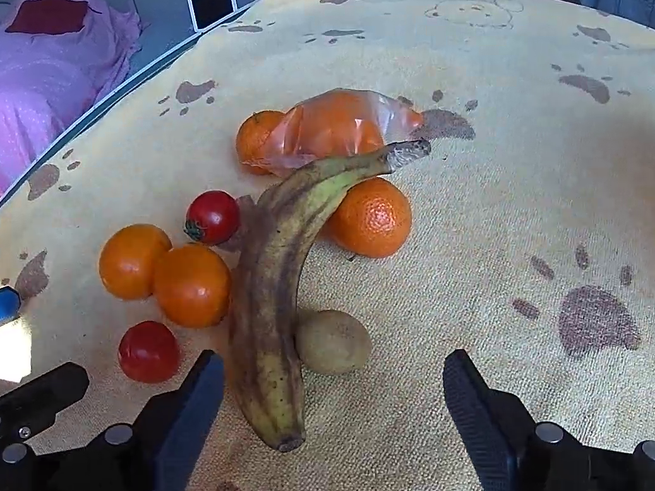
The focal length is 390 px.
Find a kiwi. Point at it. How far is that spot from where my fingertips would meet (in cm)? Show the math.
Where the fingertips would meet: pixel (333, 365), depth ≈ 12.9 cm
Kiwi: pixel (333, 341), depth ≈ 14.5 cm
Forward = object depth - fingertip depth = 14.5 - 12.9 = 1.6 cm
Right of the fingertips ≈ 0.0 cm
Down from the fingertips ≈ -0.5 cm
Straight-line distance = √(forward² + right² + down²) = √(1.6² + 0.0² + (-0.5)²) = 1.7 cm
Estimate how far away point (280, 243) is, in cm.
16.1
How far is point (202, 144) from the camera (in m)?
0.276
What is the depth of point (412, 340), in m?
0.161
